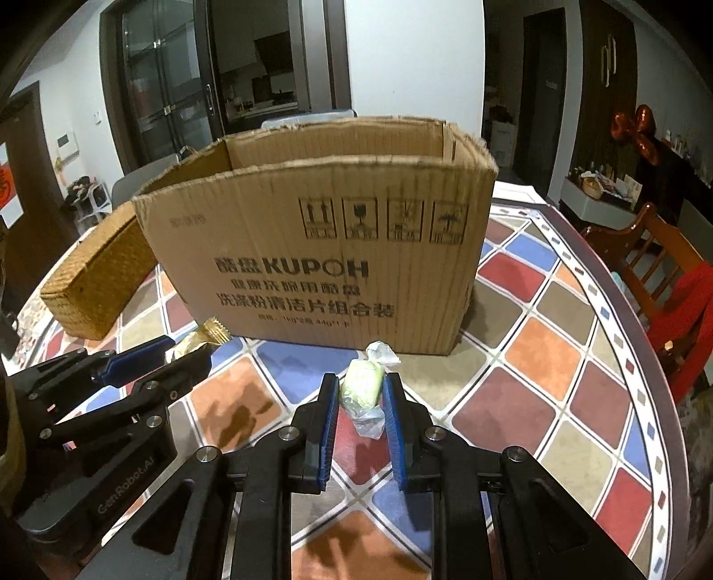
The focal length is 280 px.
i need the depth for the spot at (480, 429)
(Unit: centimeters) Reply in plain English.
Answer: The estimated depth of the spot at (480, 429) from the camera is 16.7 cm.
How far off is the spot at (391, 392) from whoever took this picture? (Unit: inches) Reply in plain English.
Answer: Looking through the camera, the spot at (391, 392) is about 4.1 in away.
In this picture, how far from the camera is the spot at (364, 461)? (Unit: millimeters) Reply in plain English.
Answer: Measured from the camera, the spot at (364, 461) is 160 mm away.
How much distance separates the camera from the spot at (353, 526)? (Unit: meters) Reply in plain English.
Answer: The estimated depth of the spot at (353, 526) from the camera is 0.129 m.
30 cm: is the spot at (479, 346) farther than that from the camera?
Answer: No
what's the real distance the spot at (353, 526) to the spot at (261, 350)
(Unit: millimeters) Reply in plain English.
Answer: The spot at (353, 526) and the spot at (261, 350) are 160 mm apart.
